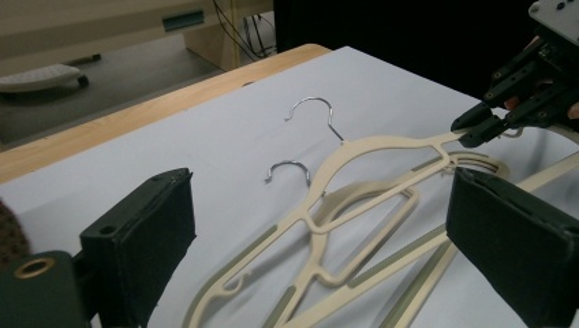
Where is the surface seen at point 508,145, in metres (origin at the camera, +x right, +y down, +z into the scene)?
(0.310, -0.026, 0.416)

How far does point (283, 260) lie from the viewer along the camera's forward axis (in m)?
0.278

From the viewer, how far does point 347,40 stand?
1221mm

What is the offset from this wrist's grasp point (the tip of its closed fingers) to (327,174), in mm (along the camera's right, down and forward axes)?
(26, 2, 170)

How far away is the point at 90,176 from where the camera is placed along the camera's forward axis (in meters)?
0.345

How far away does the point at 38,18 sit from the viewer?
41.79 inches

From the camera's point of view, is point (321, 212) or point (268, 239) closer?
point (268, 239)

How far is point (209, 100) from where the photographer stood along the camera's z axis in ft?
1.550

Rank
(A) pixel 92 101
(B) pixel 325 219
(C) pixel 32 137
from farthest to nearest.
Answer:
(A) pixel 92 101 → (C) pixel 32 137 → (B) pixel 325 219

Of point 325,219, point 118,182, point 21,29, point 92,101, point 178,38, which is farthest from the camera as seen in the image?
point 178,38

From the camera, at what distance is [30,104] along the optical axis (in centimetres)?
148.7

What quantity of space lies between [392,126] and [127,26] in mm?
1300

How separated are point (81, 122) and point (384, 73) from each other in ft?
4.743

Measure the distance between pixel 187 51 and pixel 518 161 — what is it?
6.760ft

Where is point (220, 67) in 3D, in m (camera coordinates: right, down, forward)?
(-0.434, -0.604, 1.852)

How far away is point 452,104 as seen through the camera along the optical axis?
1.615 feet

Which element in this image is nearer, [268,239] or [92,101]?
[268,239]

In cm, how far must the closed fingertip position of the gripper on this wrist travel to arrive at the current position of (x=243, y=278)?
18.5

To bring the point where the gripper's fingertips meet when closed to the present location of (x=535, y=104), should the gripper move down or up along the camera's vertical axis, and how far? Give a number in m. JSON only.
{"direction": "up", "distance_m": 0.060}

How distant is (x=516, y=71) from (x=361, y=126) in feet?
0.642

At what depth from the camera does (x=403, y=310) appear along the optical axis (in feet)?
0.810

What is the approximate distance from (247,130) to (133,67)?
175.2 centimetres

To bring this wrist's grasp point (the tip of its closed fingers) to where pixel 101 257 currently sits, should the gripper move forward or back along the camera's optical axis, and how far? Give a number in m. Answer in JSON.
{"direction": "back", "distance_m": 0.052}

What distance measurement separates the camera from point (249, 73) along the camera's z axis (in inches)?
23.05

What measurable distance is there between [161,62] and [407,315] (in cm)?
203.0

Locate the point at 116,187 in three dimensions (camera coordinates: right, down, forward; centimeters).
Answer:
(-19.6, 2.7, 33.4)
